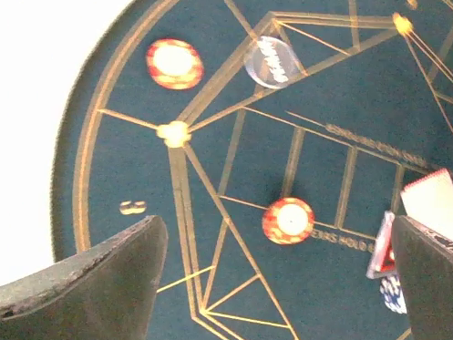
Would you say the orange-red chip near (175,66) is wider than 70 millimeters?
Nope

